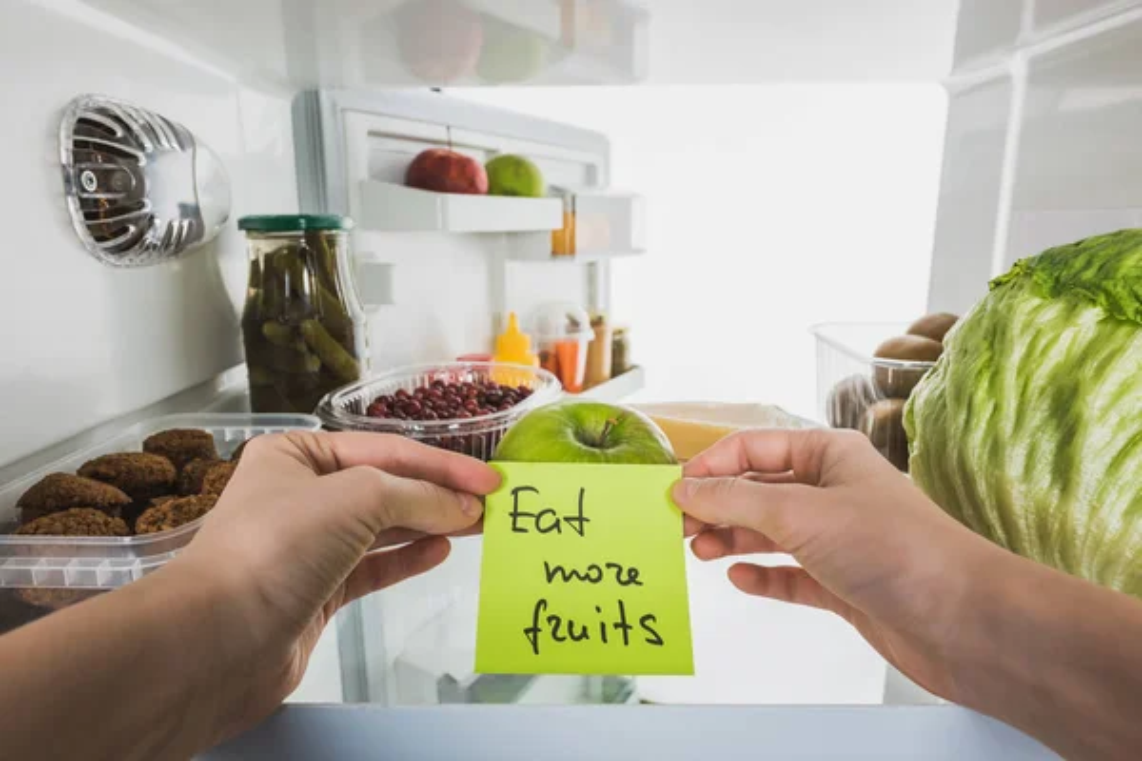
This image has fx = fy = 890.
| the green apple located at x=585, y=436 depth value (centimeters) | 41 |
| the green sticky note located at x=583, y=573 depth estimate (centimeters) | 36 |
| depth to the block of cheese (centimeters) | 63 |
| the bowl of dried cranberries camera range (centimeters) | 60 |
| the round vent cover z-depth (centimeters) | 49 |
